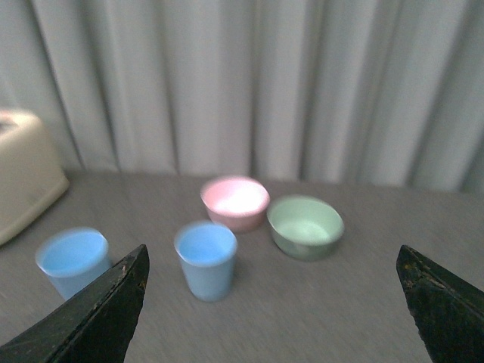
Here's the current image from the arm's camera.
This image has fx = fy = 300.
Question: Which side, left or right, should the arm veer to deliberately nudge the cream toaster?
Answer: Left

Question: Suppose you stand behind the camera facing the same way. Which shoulder, left or right, is the cream toaster closer to?
Answer: Left

Question: In a coordinate system for this image where y increases upward, would the cream toaster get a higher y value than the cup?
Answer: Yes

